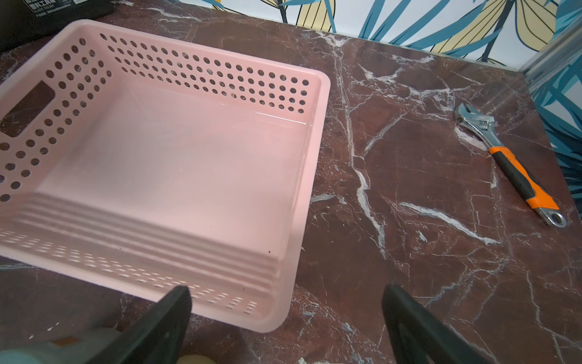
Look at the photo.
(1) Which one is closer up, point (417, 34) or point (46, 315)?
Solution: point (46, 315)
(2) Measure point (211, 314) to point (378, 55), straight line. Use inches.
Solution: 18.6
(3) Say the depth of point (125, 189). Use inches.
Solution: 10.3
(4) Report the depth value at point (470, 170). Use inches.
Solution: 12.0
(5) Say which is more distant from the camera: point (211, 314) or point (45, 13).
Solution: point (45, 13)
